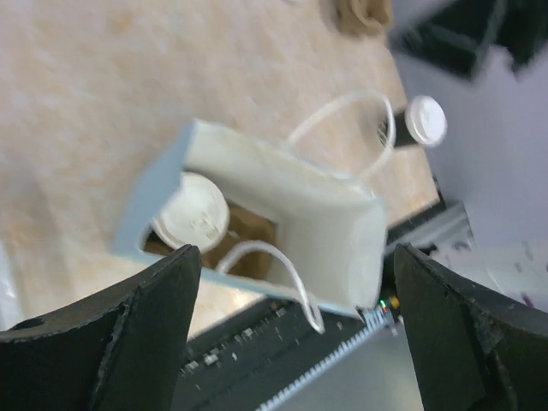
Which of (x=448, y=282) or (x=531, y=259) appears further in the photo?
(x=531, y=259)

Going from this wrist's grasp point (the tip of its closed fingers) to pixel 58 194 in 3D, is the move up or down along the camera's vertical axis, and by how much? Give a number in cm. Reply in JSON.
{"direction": "up", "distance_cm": 3.3}

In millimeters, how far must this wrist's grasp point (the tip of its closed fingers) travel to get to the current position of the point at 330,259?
279

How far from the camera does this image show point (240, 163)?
386 mm

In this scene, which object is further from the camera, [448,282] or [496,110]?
[496,110]

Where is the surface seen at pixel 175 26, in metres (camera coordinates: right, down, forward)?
(-0.149, -0.270, 0.566)

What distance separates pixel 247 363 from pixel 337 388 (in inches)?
7.23

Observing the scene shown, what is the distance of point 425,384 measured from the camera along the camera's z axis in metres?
0.110

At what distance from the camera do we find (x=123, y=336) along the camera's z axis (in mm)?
86

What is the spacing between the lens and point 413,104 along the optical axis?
64.7 centimetres

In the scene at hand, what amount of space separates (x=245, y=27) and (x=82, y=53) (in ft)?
0.846

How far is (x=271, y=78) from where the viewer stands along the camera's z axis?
63.7 centimetres

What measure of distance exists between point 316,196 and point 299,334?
29.5cm

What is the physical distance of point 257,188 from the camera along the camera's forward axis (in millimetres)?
460

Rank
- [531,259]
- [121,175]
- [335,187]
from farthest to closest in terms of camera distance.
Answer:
[121,175], [531,259], [335,187]

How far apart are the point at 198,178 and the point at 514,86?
63.3cm

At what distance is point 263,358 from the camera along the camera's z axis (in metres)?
0.577

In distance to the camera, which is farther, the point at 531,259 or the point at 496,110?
the point at 496,110

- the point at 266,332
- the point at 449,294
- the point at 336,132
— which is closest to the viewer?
the point at 449,294

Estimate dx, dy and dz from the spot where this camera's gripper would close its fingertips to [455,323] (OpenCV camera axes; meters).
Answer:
(0.036, 0.010, -0.060)

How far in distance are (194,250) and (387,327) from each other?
64.8cm

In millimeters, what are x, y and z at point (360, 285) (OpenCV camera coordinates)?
(88, 82, 372)

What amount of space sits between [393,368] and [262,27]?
0.673 metres

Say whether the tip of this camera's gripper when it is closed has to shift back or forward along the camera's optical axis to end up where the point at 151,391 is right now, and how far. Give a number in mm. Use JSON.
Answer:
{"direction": "back", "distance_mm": 46}

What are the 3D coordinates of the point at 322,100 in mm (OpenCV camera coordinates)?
(91, -196, 687)

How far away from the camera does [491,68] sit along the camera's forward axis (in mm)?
704

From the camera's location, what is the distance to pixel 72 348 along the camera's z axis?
6.7 cm
